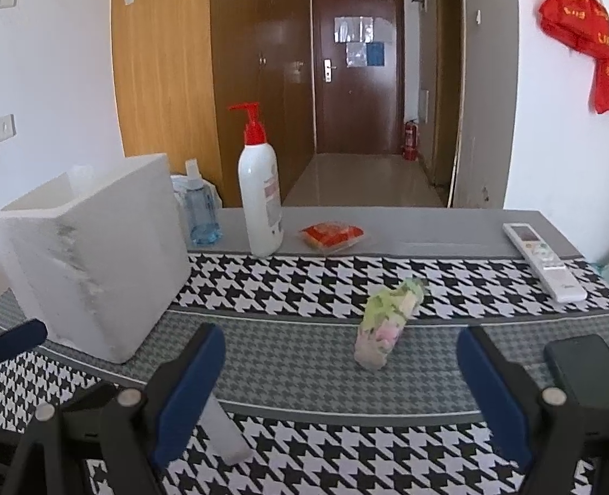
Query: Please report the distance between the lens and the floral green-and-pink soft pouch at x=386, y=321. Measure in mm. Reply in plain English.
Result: From the lens, the floral green-and-pink soft pouch at x=386, y=321 is about 267 mm away.
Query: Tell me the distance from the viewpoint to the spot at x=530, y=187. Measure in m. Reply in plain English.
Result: From where the picture was taken, the spot at x=530, y=187 is about 1.160 m away.
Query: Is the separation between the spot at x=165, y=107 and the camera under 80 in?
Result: Yep.
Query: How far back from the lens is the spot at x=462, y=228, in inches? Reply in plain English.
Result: Along the camera's viewing axis, the spot at x=462, y=228 is 18.7 in out.
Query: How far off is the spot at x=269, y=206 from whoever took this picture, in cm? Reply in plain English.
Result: Seen from the camera, the spot at x=269, y=206 lies at a depth of 42.3 cm.
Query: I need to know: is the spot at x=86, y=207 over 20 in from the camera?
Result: Nope.
